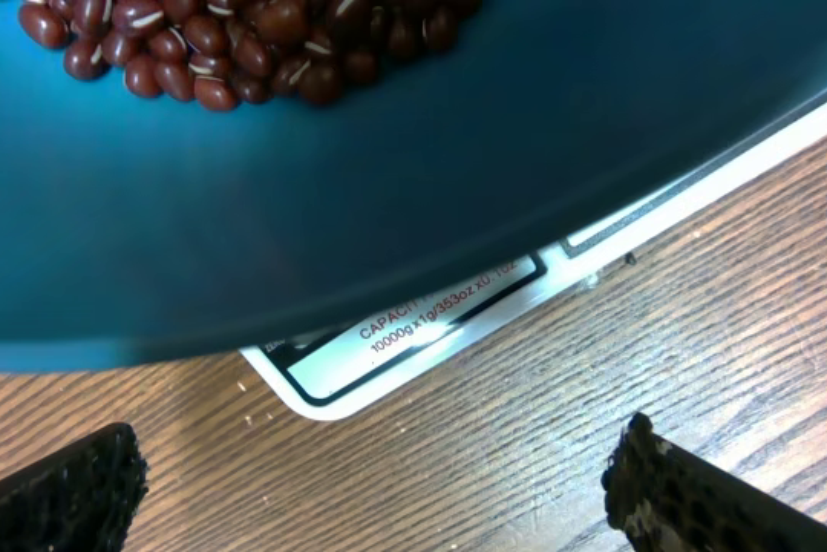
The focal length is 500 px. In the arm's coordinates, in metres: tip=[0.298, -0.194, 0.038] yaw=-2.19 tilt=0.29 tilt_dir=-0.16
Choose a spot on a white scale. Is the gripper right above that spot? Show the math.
White scale: pixel (331, 368)
Going straight down, the gripper lands at: (398, 387)
Error right in the image ≈ -0.017 m
Error up in the image ≈ 0.004 m
Image right, in the arm's axes = (cos(yaw), sin(yaw)) = (cos(-2.19), sin(-2.19)) = (-0.580, -0.814)
Image up, in the arm's axes = (-sin(yaw), cos(yaw)) = (0.814, -0.580)
Move = error right × image right + error up × image up = -0.017 × (-0.580, -0.814) + 0.004 × (0.814, -0.580) = (0.013, 0.012) m
Goal = tip + move = (0.298, -0.194) + (0.013, 0.012) = (0.311, -0.182) m
Length of the move = √(0.013² + 0.012²) = 0.018 m
Lined up (within 0.02 m)? 0.018 < 0.02, so yes
